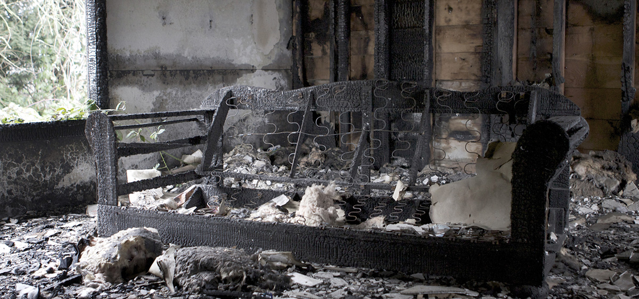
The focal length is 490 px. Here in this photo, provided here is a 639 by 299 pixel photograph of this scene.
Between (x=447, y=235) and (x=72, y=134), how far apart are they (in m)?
3.59

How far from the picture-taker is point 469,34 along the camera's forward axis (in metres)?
5.61

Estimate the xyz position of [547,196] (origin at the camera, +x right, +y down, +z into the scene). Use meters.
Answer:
(1.15, 0.24, 2.48)

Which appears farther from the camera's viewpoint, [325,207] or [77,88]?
[77,88]

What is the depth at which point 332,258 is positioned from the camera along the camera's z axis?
9.61ft

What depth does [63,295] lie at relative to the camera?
8.82 ft

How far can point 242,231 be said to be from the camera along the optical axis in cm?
311

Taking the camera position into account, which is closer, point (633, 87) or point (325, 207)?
point (325, 207)

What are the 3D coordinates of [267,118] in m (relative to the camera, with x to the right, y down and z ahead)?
(-0.69, -0.41, 6.48)

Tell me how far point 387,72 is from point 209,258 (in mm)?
3867

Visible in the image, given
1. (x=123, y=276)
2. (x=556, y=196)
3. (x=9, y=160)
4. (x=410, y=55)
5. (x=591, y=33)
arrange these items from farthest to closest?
(x=410, y=55), (x=591, y=33), (x=9, y=160), (x=556, y=196), (x=123, y=276)

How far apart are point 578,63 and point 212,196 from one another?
3.95 metres

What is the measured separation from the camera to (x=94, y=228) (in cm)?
382

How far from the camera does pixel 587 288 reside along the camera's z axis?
2725 mm

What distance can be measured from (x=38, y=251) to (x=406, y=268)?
2.54 metres

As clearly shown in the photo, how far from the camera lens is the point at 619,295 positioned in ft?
8.64

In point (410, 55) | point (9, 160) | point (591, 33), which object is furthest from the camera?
point (410, 55)

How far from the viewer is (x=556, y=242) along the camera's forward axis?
9.40 feet

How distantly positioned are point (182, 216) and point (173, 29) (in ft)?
9.70

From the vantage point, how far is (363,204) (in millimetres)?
3758

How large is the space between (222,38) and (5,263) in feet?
11.8

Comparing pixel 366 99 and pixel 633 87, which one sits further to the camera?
pixel 633 87

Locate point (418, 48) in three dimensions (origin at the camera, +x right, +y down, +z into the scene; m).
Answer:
(1.18, -1.20, 5.86)
